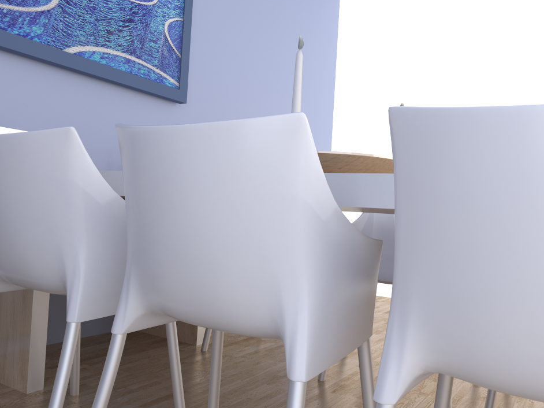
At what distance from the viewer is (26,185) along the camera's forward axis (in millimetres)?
1149

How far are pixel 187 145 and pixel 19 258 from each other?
2.01 feet

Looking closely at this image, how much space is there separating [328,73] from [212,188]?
3.70 metres

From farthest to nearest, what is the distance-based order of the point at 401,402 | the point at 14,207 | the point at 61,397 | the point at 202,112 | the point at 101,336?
1. the point at 202,112
2. the point at 101,336
3. the point at 401,402
4. the point at 14,207
5. the point at 61,397

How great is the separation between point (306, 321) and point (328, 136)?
12.1 ft

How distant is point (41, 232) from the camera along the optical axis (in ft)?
3.80

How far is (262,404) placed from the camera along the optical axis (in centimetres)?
168

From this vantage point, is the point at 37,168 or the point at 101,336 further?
the point at 101,336

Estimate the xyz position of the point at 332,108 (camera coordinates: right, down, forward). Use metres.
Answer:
(0.53, -0.83, 4.44)

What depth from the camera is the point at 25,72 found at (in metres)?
2.09

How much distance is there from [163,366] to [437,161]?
5.44 ft

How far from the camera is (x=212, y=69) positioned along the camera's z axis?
3.07 meters

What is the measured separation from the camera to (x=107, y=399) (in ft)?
3.39

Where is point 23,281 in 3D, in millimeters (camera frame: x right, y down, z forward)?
(-602, 187, 1247)

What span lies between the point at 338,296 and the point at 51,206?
0.67 metres

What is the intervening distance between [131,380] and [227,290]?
1.16 m

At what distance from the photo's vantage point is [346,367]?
214 centimetres

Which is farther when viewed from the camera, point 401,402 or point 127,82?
point 127,82

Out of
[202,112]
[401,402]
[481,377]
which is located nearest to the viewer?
[481,377]

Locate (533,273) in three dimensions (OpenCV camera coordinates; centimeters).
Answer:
(31, 8, 60)

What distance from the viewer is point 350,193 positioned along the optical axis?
101 cm

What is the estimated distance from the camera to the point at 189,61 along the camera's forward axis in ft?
9.53

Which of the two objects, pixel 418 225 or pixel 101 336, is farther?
pixel 101 336
